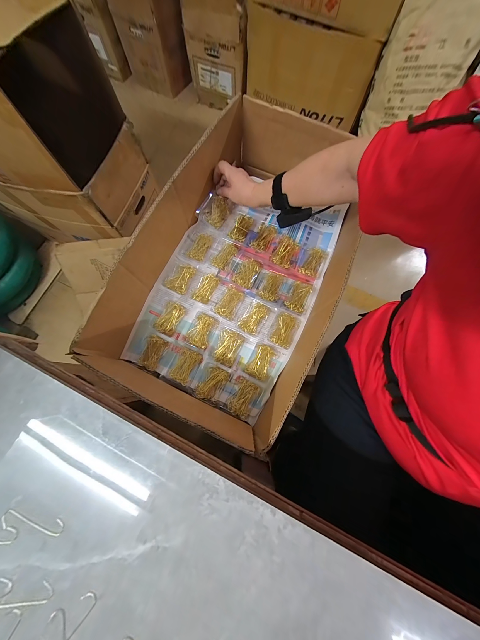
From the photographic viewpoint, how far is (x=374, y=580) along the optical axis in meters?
0.203

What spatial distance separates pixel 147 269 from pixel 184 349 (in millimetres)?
182

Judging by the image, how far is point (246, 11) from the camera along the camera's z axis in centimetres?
106.2

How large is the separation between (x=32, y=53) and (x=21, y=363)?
1008 millimetres

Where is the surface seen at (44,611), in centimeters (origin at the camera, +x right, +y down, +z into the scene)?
(-17.7, 26.4, 20.1)

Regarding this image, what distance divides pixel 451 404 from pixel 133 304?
0.480 meters

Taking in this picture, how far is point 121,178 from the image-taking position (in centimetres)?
80.1

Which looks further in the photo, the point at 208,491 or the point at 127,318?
the point at 127,318

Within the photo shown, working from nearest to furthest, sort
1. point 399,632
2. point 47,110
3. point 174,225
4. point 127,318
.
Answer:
1. point 399,632
2. point 127,318
3. point 174,225
4. point 47,110

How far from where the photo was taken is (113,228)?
836 millimetres

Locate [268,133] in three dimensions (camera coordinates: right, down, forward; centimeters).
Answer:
(6.4, -42.3, 50.4)

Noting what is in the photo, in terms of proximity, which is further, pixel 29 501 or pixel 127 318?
pixel 127 318

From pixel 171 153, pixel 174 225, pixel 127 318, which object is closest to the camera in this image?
pixel 127 318

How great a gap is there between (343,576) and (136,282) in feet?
1.585

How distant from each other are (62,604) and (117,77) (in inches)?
104.11

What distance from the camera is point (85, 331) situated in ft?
1.132

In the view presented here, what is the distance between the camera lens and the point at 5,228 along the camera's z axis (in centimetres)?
97.0

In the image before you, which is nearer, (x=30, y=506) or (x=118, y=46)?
(x=30, y=506)

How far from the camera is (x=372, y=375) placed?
14.24 inches

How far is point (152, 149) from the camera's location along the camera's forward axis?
136.8cm

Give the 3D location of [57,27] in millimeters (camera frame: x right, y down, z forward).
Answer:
(-484, -775, 587)

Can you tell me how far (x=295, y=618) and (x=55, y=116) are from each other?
1429mm

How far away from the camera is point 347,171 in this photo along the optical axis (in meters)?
0.321
